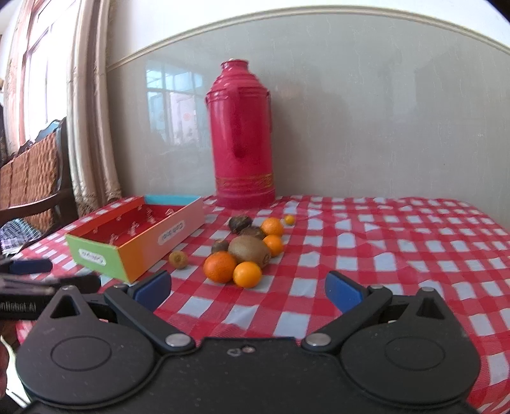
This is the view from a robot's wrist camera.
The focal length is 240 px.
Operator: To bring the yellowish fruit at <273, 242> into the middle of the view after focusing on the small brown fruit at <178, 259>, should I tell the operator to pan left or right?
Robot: right
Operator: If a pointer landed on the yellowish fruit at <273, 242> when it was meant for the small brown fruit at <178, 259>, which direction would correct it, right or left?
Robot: left
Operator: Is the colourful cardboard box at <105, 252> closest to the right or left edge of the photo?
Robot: left
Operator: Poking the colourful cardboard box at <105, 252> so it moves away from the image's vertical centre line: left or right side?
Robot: right
